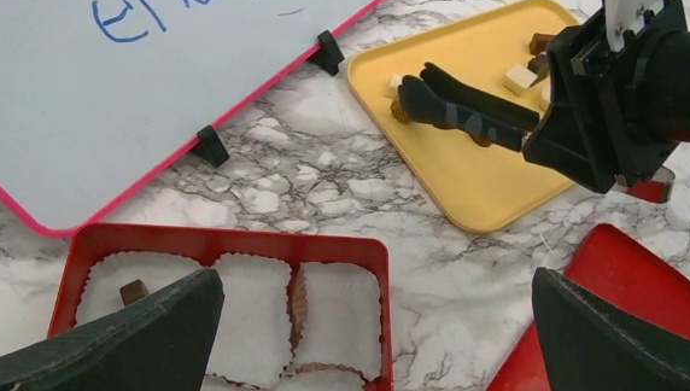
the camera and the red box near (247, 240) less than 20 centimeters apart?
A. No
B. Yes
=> A
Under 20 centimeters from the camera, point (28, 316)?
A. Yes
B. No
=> B
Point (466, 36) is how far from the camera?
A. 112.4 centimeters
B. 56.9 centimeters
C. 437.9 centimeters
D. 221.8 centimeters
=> B
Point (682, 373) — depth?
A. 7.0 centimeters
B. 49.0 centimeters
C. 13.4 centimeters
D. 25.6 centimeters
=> A
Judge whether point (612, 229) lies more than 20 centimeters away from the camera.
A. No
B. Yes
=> B
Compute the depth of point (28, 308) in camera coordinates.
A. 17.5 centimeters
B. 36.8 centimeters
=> B
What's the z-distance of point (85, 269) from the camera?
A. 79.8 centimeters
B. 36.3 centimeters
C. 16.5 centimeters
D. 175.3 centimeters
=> B
